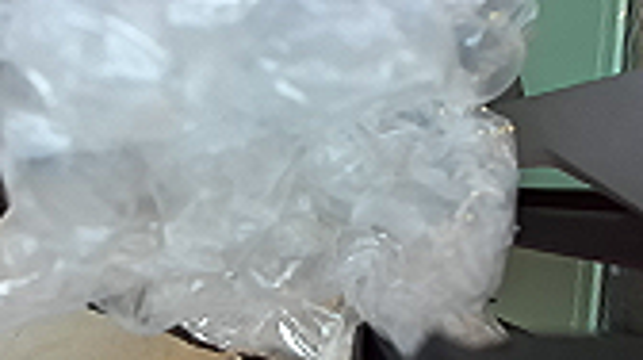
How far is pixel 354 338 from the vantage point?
11.1 centimetres

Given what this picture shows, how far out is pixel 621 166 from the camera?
0.173 metres

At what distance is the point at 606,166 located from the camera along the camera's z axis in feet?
0.584

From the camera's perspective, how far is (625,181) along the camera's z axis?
0.172 meters

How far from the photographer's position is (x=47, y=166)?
0.119 metres

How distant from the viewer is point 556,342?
0.176ft

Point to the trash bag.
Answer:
[258, 181]

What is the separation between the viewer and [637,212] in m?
0.171

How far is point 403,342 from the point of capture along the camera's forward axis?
102 millimetres
